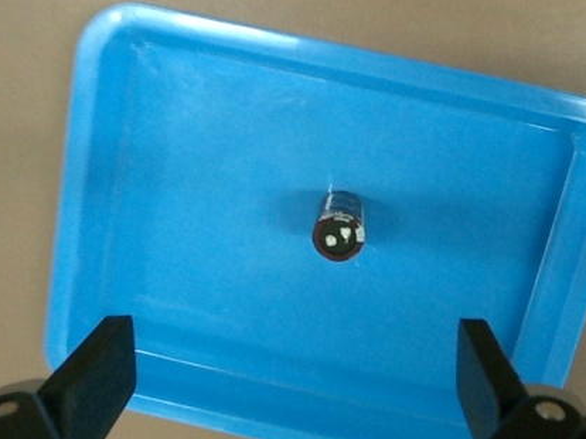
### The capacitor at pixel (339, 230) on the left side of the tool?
No.

